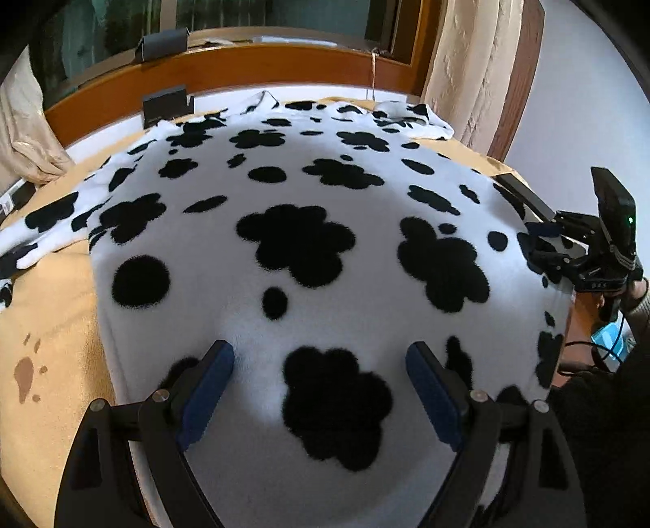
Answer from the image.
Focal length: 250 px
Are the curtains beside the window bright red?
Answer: No, they're cream or beige
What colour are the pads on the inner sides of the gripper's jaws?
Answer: Dark blue
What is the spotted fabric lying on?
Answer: It is lying on a yellowish, soft-looking cloth near a wood-framed window.
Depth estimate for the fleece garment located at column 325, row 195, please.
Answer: From where the picture was taken, the fleece garment located at column 325, row 195 is about 0.190 meters away.
